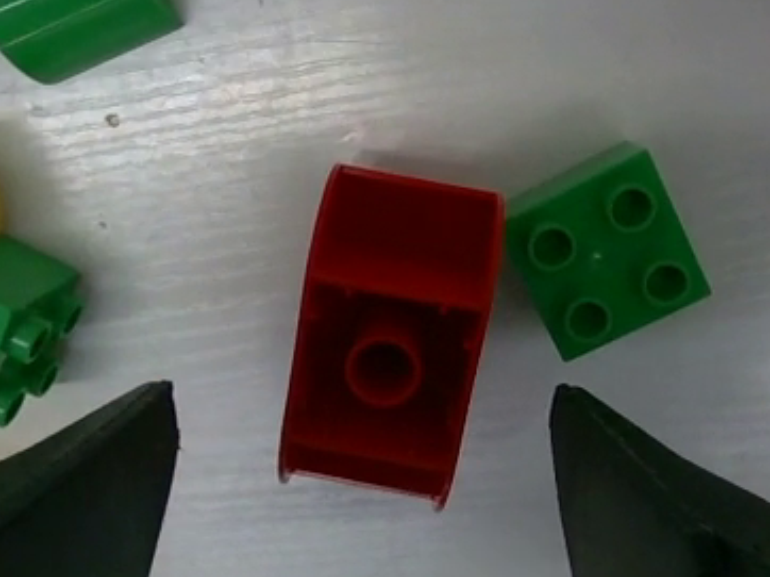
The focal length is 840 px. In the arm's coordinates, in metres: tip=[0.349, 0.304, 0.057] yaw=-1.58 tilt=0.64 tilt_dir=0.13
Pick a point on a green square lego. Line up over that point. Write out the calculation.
Green square lego: at (598, 248)
Spot straight below the gripper: (360, 407)
Error right in the image ≈ 0.042 m
Error up in the image ≈ 0.026 m
Image right, in the arm's axes = (cos(yaw), sin(yaw)) = (cos(-1.58), sin(-1.58)) = (-0.009, -1.000)
Image up, in the arm's axes = (-sin(yaw), cos(yaw)) = (1.000, -0.009)
Move = error right · image right + error up · image up = 0.042 · (-0.009, -1.000) + 0.026 · (1.000, -0.009) = (0.026, -0.042) m
Goal = tip + move = (0.349, 0.304) + (0.026, -0.042) = (0.375, 0.262) m
Length of the move = √(0.026² + (-0.042)²) = 0.049 m
Lined up to begin with (within 0.02 m)? 0.049 ≥ 0.02, so no
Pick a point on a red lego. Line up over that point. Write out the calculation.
Red lego: at (405, 258)
Spot straight below the gripper: (360, 407)
Error right in the image ≈ 0.007 m
Error up in the image ≈ 0.026 m
Image right, in the arm's axes = (cos(yaw), sin(yaw)) = (cos(-1.58), sin(-1.58)) = (-0.009, -1.000)
Image up, in the arm's axes = (-sin(yaw), cos(yaw)) = (1.000, -0.009)
Move = error right · image right + error up · image up = 0.007 · (-0.009, -1.000) + 0.026 · (1.000, -0.009) = (0.026, -0.007) m
Goal = tip + move = (0.349, 0.304) + (0.026, -0.007) = (0.375, 0.297) m
Length of the move = √(0.026² + (-0.007)²) = 0.027 m
Lined up to begin with (within 0.02 m)? 0.027 ≥ 0.02, so no
